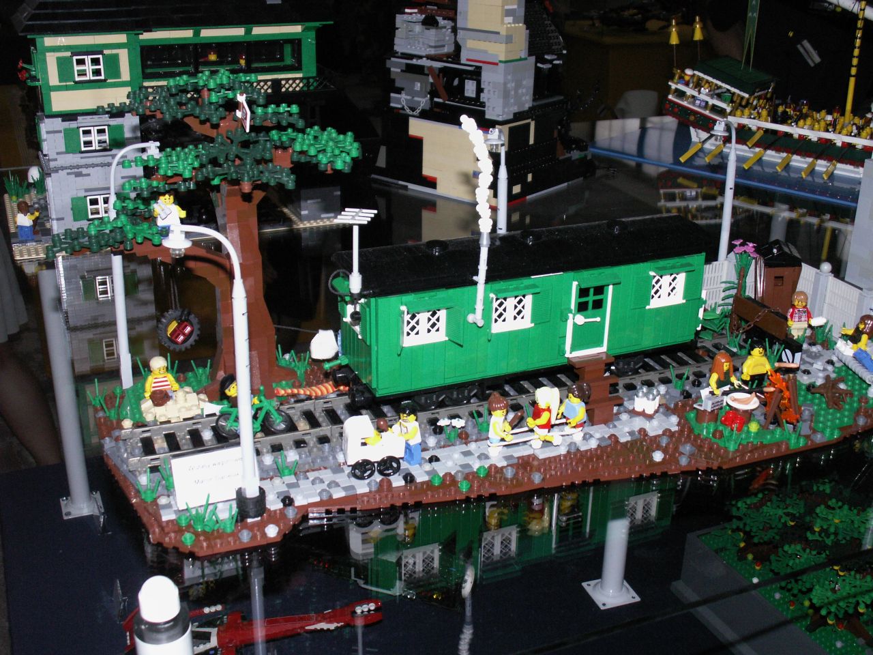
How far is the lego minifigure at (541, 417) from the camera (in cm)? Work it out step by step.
Edges: (538, 388), (540, 447)
Actual span: about 4.0 cm
Apparent span = sqrt((540 - 538)^2 + (447 - 388)^2) = 59 px
Focal length: about 1010 px
Depth = focal length * actual span / apparent span = 1010 * 4.0 / 59 = 68.5 cm
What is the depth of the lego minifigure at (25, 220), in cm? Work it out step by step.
Edges: (27, 201), (22, 242)
Actual span: about 4.3 cm
Apparent span = sqrt((27 - 22)^2 + (242 - 201)^2) = 41 px
Depth = focal length * actual span / apparent span = 1010 * 4.3 / 41 = 105.9 cm
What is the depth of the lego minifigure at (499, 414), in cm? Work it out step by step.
Edges: (495, 391), (501, 443)
Actual span: about 3.5 cm
Apparent span = sqrt((501 - 495)^2 + (443 - 391)^2) = 52 px
Depth = focal length * actual span / apparent span = 1010 * 3.5 / 52 = 68.0 cm
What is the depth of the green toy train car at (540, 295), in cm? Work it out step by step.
Edges: (341, 330), (703, 276)
Actual span: about 26.8 cm
Apparent span = sqrt((703 - 341)^2 + (330 - 276)^2) = 366 px
Depth = focal length * actual span / apparent span = 1010 * 26.8 / 366 = 74.0 cm
